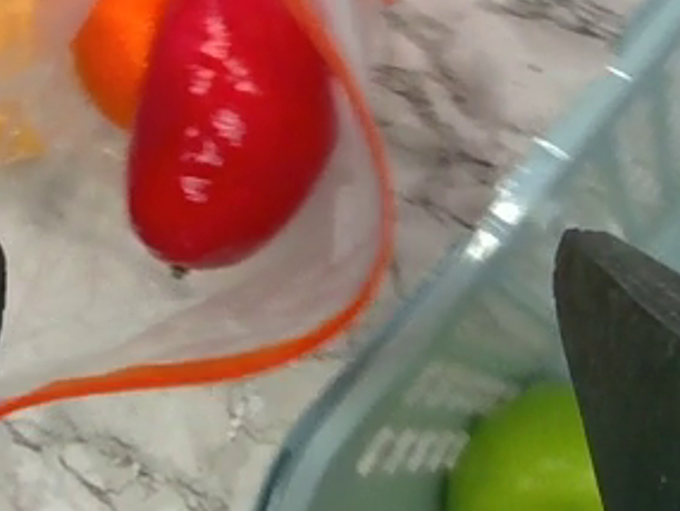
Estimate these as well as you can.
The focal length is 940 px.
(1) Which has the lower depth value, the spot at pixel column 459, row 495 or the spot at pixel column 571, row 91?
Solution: The spot at pixel column 459, row 495 is the nearer one.
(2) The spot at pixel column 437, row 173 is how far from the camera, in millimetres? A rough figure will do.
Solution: Roughly 406mm from the viewpoint.
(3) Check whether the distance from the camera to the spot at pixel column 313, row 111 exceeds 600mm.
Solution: no
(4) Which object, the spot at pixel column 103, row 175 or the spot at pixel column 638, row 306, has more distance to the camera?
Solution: The spot at pixel column 103, row 175 is further away.
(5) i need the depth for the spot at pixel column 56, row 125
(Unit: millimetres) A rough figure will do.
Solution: The depth is 455mm.
